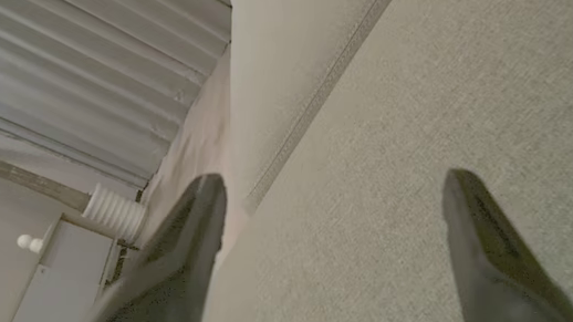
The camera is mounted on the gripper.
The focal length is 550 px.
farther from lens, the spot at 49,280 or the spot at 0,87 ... The spot at 0,87.
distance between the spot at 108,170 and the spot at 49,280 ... 1.6 m.
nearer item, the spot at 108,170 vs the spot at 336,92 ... The spot at 336,92.
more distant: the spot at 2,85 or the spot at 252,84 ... The spot at 2,85.
